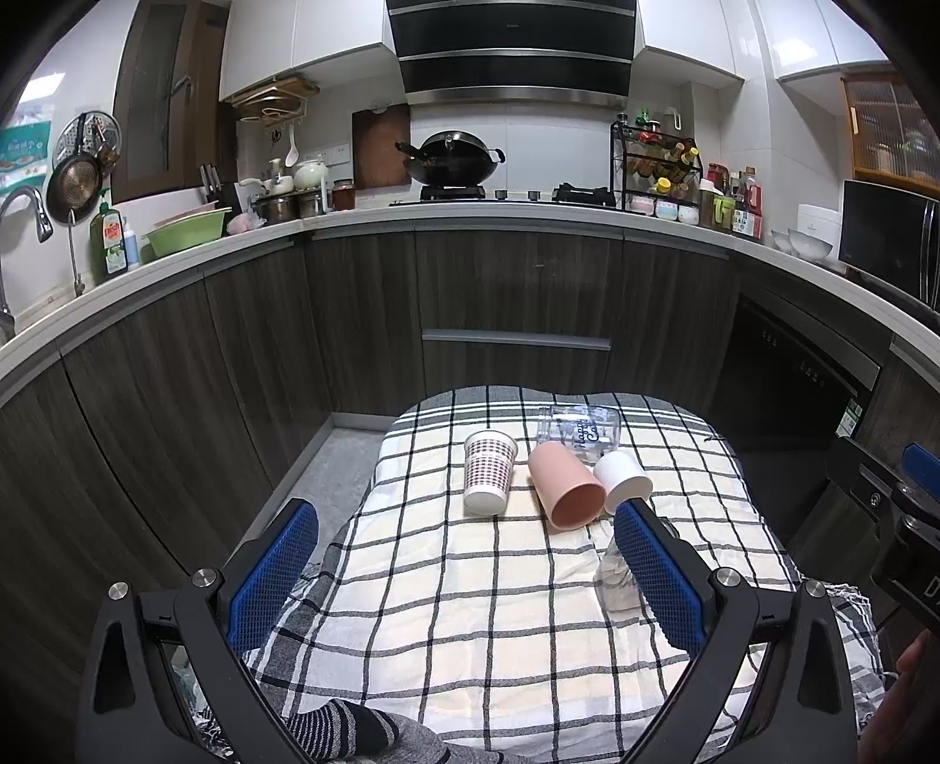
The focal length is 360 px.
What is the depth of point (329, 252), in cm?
100.8
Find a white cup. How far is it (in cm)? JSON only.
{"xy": [618, 471], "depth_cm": 40.6}
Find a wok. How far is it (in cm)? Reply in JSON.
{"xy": [455, 157], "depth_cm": 95.4}
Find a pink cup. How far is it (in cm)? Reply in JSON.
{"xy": [569, 489], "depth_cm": 37.4}
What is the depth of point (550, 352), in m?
1.081
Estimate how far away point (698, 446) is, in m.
0.521
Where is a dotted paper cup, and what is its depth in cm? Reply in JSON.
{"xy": [491, 452], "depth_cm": 44.2}
